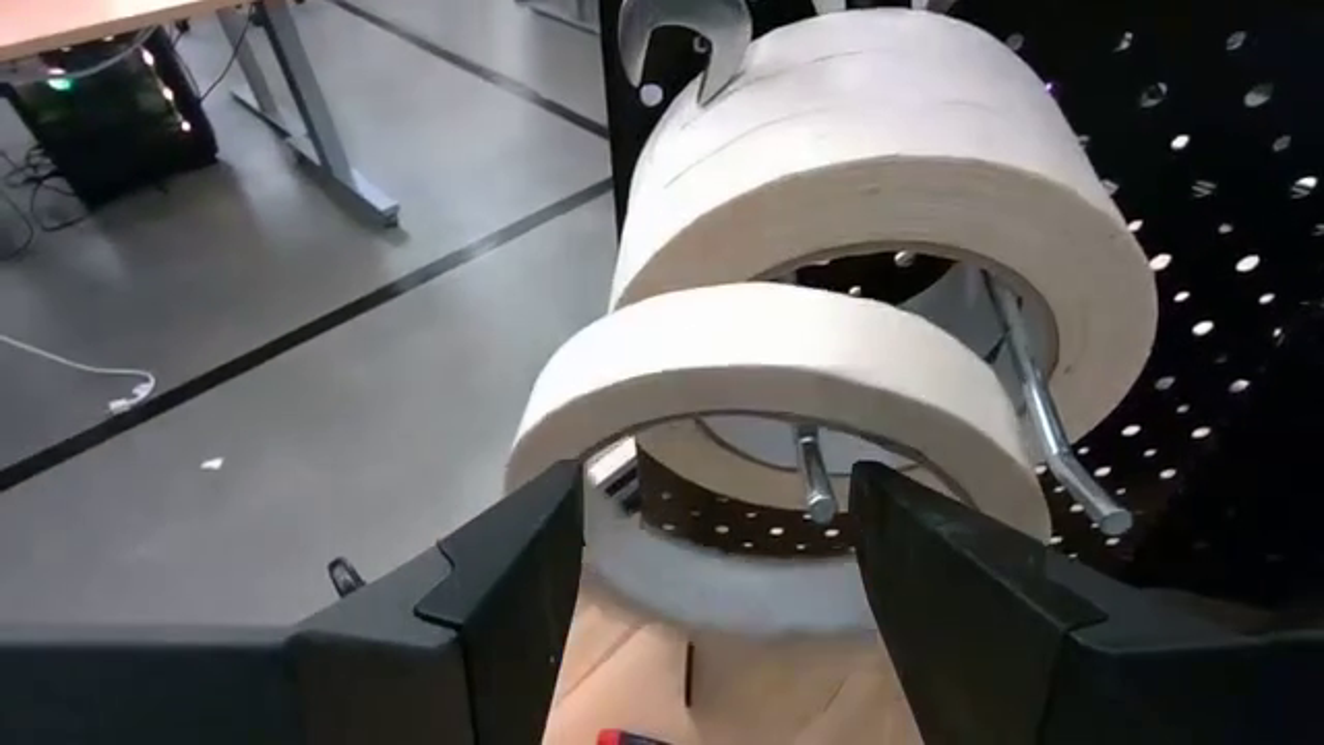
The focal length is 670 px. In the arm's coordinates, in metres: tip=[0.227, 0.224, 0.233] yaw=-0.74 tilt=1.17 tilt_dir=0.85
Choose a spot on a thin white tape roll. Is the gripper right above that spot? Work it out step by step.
Thin white tape roll: at (766, 373)
Going straight down, the gripper lands at: (728, 495)
Gap right in the picture: about 0.005 m
Gap up in the picture: about 0.003 m
Picture right, in the arm's axes = (cos(yaw), sin(yaw)) = (cos(-0.74), sin(-0.74)) = (0.738, -0.674)
Picture up, in the arm's axes = (-sin(yaw), cos(yaw)) = (0.674, 0.738)
Move = gap right * picture right + gap up * picture up = 0.005 * (0.738, -0.674) + 0.003 * (0.674, 0.738) = (0.006, -0.001) m
New position = tip + move = (0.227, 0.224) + (0.006, -0.001) = (0.233, 0.223) m
Length of the move = sqrt(0.006^2 + (-0.001)^2) = 0.006 m
Lined up (within 0.02 m)? 0.006 < 0.02, so yes
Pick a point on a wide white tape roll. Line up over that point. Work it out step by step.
Wide white tape roll: at (890, 168)
Going straight down, the gripper lands at: (728, 495)
Gap right in the picture: about 0.030 m
Gap up in the picture: about 0.041 m
Picture right, in the arm's axes = (cos(yaw), sin(yaw)) = (cos(-0.74), sin(-0.74)) = (0.738, -0.674)
Picture up, in the arm's axes = (-sin(yaw), cos(yaw)) = (0.674, 0.738)
Move = gap right * picture right + gap up * picture up = 0.030 * (0.738, -0.674) + 0.041 * (0.674, 0.738) = (0.050, 0.010) m
New position = tip + move = (0.227, 0.224) + (0.050, 0.010) = (0.277, 0.234) m
Length of the move = sqrt(0.050^2 + 0.010^2) = 0.051 m
Lined up before the move (within 0.02 m)? 0.051 >= 0.02, so no
